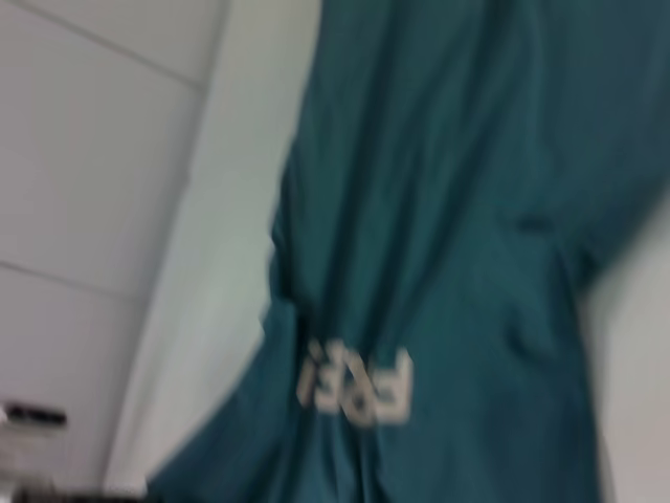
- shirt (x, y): x=450, y=210
